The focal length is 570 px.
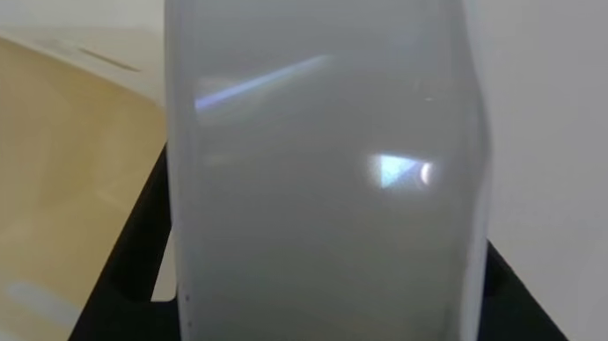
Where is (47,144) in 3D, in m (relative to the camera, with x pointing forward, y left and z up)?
(0.270, 0.128, 0.013)

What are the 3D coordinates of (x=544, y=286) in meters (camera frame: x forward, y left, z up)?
(0.295, -0.116, -0.056)

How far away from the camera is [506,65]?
273 millimetres

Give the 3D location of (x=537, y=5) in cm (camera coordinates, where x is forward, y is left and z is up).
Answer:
(26.4, -10.4, 7.4)

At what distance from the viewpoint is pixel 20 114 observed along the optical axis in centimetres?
24.3

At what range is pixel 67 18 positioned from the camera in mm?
324

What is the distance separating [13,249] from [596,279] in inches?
10.98

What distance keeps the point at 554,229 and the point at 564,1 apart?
0.349 ft

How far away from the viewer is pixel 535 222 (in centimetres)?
28.8

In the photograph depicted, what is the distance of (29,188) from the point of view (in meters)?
0.27

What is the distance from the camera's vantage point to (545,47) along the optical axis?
26.8 centimetres

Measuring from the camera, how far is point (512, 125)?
0.916ft

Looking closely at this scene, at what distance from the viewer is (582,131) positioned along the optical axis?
27.3 cm

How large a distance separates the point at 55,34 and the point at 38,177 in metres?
0.10

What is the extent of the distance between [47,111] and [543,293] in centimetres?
25.8

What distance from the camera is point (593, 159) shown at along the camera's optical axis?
275 millimetres

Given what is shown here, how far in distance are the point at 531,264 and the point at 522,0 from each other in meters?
0.13
